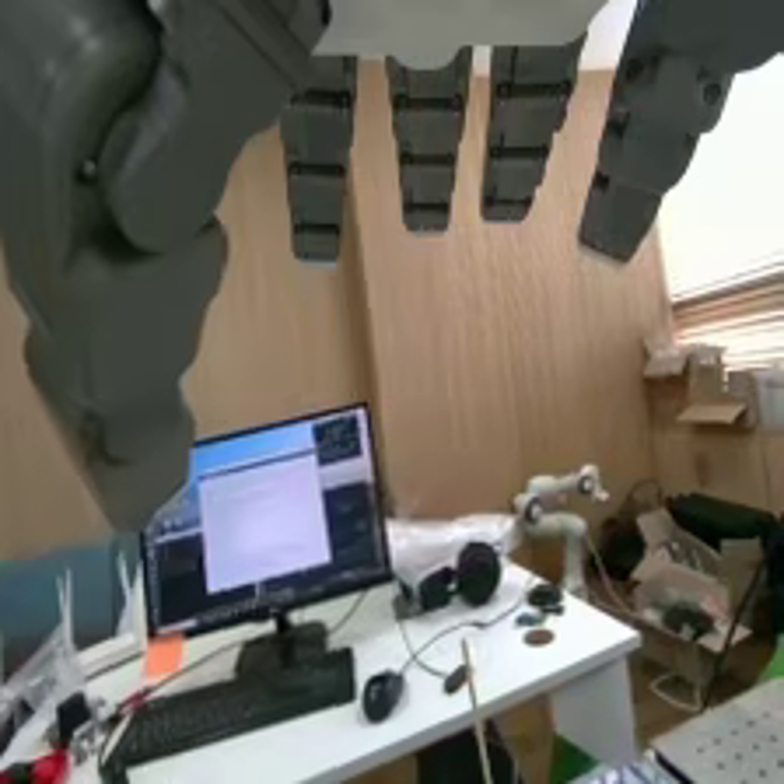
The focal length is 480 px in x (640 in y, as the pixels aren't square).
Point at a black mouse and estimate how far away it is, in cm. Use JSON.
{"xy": [383, 691], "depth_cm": 81.9}
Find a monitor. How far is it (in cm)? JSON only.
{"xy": [264, 523], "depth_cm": 108.5}
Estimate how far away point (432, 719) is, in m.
0.779
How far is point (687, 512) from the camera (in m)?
2.375
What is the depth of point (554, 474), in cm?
297.3
